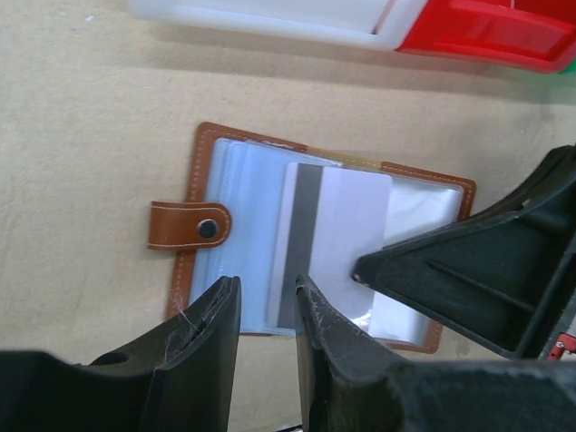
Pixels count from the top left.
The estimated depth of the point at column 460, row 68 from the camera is 24.3cm.
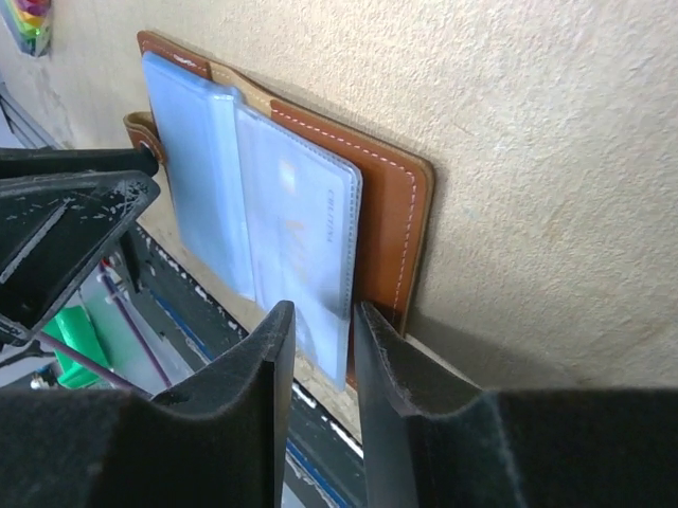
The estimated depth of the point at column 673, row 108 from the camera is 7.2cm.
